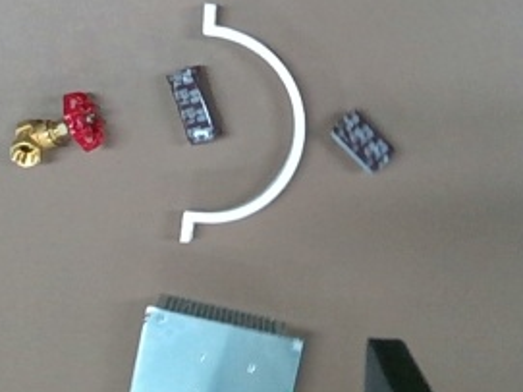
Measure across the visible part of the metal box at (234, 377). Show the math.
True size ≈ 13.1 cm
Opposite edges: (138, 356), (294, 390)
Size in pixels = sqrt((294 - 138)^2 + (390 - 356)^2) = 160 px
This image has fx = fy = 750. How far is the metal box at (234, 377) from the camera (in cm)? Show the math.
Distance from the camera = focal length * true size / size in pixels = 750 * 13.1 / 160 = 61.4 cm
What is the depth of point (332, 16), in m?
0.624
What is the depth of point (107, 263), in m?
0.654
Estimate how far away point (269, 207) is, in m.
0.638
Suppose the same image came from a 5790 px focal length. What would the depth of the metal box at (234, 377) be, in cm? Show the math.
Distance from the camera = focal length * true size / size in pixels = 5790 * 13.1 / 160 = 474.1 cm
